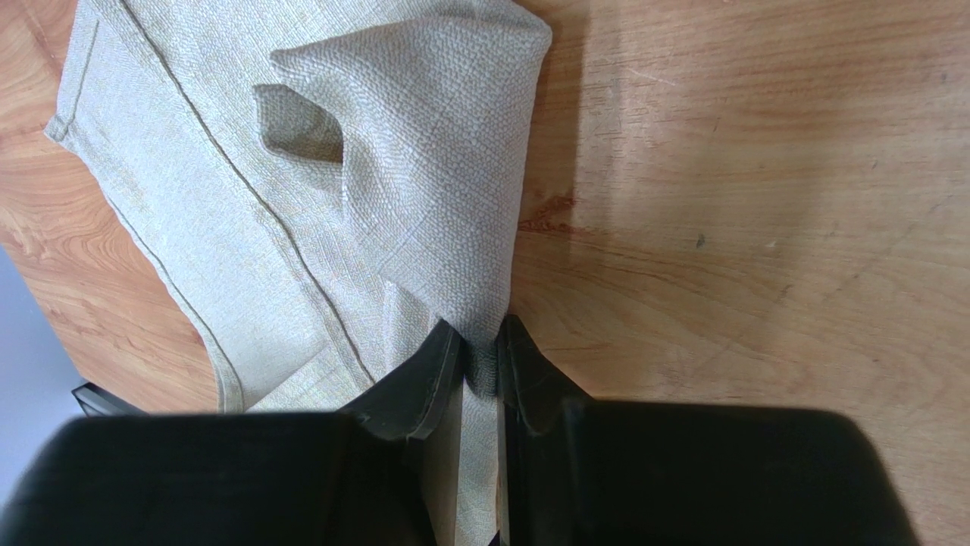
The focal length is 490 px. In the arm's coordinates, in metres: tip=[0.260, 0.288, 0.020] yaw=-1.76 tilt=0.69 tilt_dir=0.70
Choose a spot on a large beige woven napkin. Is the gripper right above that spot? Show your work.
Large beige woven napkin: pixel (294, 131)
Where the gripper would land: (490, 315)
Error right in the picture ~ -0.070 m
Error up in the picture ~ 0.052 m
Picture right, in the arm's axes = (cos(yaw), sin(yaw)) = (cos(-1.76), sin(-1.76)) = (-0.188, -0.982)
Picture up, in the arm's axes = (-sin(yaw), cos(yaw)) = (0.982, -0.188)
Move = error right * picture right + error up * picture up = -0.070 * (-0.188, -0.982) + 0.052 * (0.982, -0.188) = (0.064, 0.059) m
Target = tip + move = (0.260, 0.288) + (0.064, 0.059) = (0.324, 0.347) m
Distance to move = sqrt(0.064**2 + 0.059**2) = 0.087 m
Lined up (within 0.02 m)? 0.087 >= 0.02, so no
